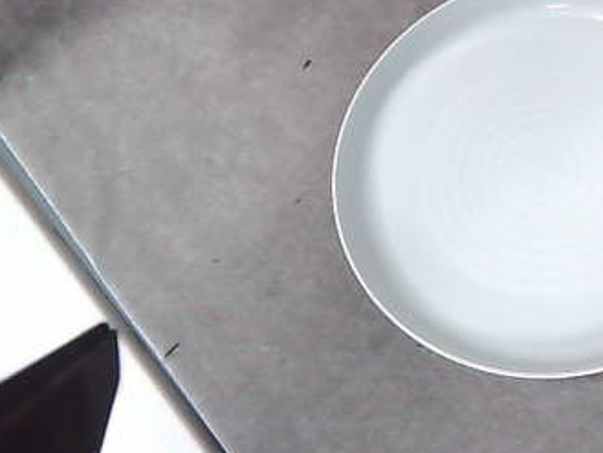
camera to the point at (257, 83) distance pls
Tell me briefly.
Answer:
Close to 44 cm.
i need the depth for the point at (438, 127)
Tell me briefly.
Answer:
Somewhere near 38 cm.
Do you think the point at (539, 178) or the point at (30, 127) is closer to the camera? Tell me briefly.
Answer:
The point at (539, 178) is closest.
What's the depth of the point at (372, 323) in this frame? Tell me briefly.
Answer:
Around 37 cm.
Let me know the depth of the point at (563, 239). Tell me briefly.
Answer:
34 cm from the camera.
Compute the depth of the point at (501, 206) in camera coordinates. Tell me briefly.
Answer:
Somewhere near 36 cm.
